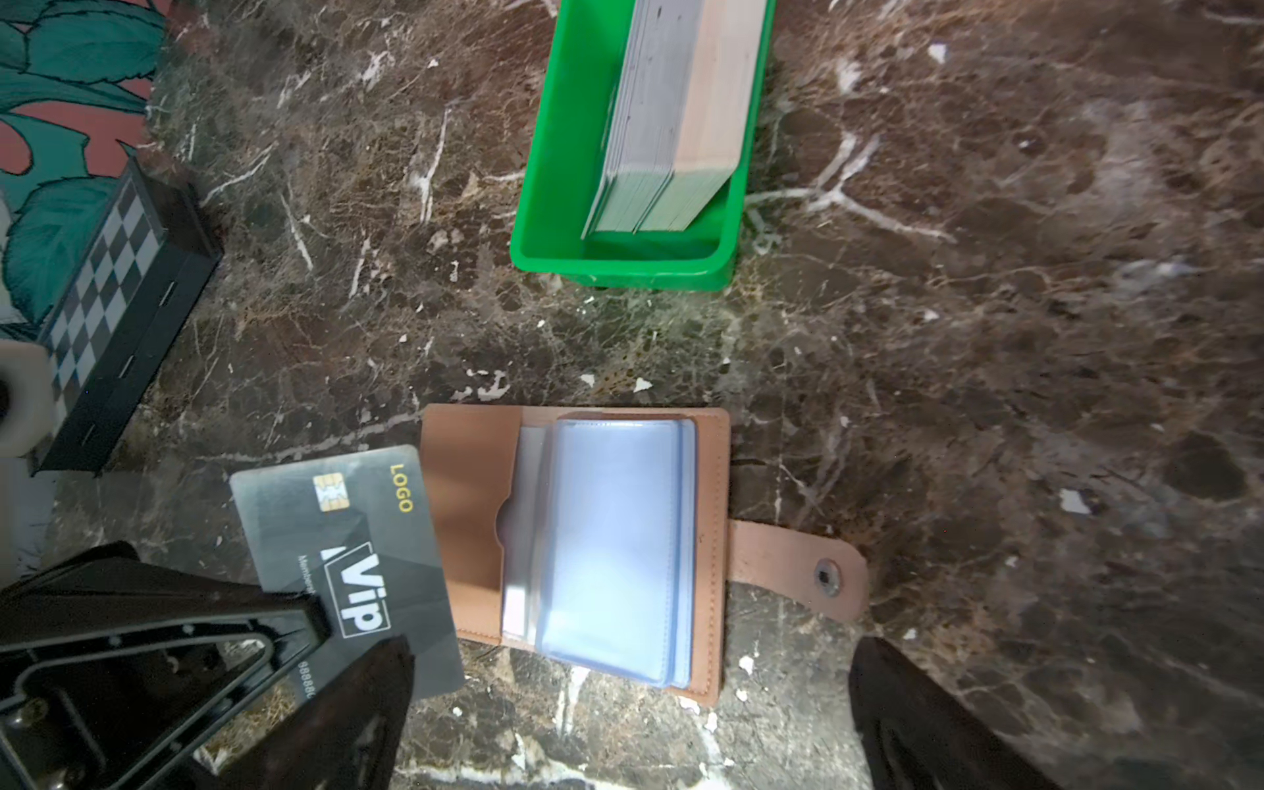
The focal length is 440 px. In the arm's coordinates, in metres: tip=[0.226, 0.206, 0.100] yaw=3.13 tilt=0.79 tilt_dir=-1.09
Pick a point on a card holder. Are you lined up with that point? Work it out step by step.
Card holder: pixel (473, 492)
Where the gripper would land if lowered straight down: (716, 595)
Offset right in the picture ~ -0.116 m
Offset up in the picture ~ 0.039 m
Picture right, in the arm's axes = (cos(yaw), sin(yaw)) = (cos(3.13), sin(3.13)) = (-1.000, 0.012)
Picture up, in the arm's axes = (-sin(yaw), cos(yaw)) = (-0.012, -1.000)
Move = offset right * picture right + offset up * picture up = -0.116 * (-1.000, 0.012) + 0.039 * (-0.012, -1.000) = (0.116, -0.040) m
New position = tip + move = (0.226, 0.206) + (0.116, -0.040) = (0.342, 0.166) m
Length of the move = sqrt(0.116**2 + (-0.040)**2) = 0.123 m
Lined up (within 0.02 m)? 0.123 >= 0.02, so no
